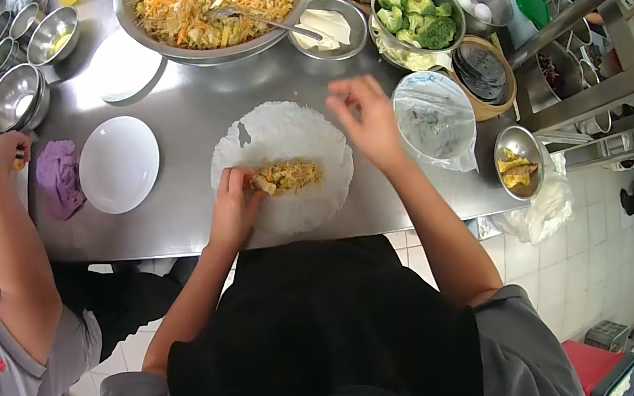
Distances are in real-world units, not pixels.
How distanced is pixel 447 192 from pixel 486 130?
0.181 meters

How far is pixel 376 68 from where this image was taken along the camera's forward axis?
2.022 ft

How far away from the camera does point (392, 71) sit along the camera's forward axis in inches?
24.50

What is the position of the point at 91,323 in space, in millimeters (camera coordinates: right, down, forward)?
(-516, 300, 532)

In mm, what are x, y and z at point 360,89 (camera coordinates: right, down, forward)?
(59, -140, 381)

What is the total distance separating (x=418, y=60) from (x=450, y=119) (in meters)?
0.121

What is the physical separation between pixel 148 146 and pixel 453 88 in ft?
1.877

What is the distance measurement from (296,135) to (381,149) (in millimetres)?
201

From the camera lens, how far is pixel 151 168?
495mm

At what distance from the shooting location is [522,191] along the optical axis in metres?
0.571

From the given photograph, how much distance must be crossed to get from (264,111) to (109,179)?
1.064ft

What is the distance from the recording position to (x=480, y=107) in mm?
522

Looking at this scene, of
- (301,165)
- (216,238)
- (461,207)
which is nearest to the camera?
(216,238)

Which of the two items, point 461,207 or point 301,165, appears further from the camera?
point 461,207

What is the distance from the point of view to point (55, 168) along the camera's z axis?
46.5cm

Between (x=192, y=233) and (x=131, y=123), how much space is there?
0.244 metres

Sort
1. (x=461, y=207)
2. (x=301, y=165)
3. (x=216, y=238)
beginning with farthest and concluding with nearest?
(x=461, y=207)
(x=301, y=165)
(x=216, y=238)

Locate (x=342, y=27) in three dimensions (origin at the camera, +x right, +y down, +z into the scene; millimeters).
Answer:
(54, -311, 503)

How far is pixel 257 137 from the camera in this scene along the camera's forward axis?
1.755 feet

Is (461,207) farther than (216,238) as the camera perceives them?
Yes

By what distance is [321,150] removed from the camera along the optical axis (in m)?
0.545

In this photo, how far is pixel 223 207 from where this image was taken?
44.9cm
